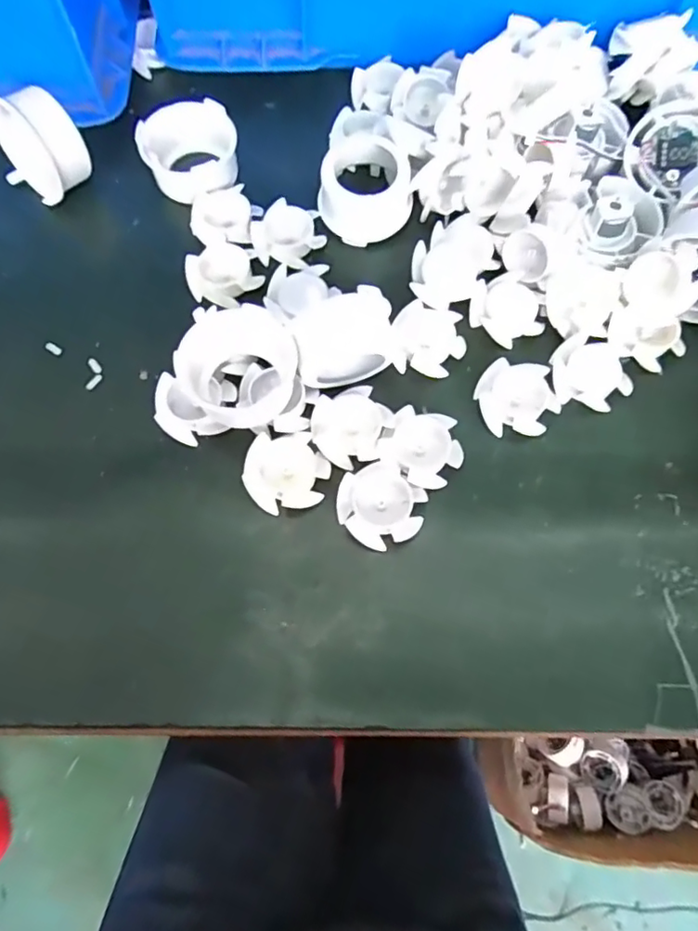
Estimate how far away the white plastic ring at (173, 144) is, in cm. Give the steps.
Endpoints: (173, 103), (212, 191)
True span ≈ 5.6 cm
Apparent span = √((212 - 173)² + (191 - 103)²) = 96 px
Focal length ≈ 570 px
Depth = focal length × true span / apparent span = 570 × 5.6 / 96 = 33.2 cm
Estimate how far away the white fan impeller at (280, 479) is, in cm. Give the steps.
Endpoints: (242, 474), (330, 474)
True span ≈ 4.3 cm
Apparent span = 330 - 242 = 88 px
Depth = focal length × true span / apparent span = 570 × 4.3 / 88 = 27.9 cm
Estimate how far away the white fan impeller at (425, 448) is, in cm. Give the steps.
Endpoints: (388, 426), (460, 467)
True span ≈ 4.1 cm
Apparent span = √((460 - 388)² + (467 - 426)²) = 83 px
Depth = focal length × true span / apparent span = 570 × 4.1 / 83 = 28.2 cm
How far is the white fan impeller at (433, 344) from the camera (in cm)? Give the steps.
Endpoints: (418, 299), (419, 373)
True span ≈ 4.0 cm
Apparent span = √((419 - 418)² + (373 - 299)²) = 74 px
Depth = focal length × true span / apparent span = 570 × 4.0 / 74 = 30.8 cm
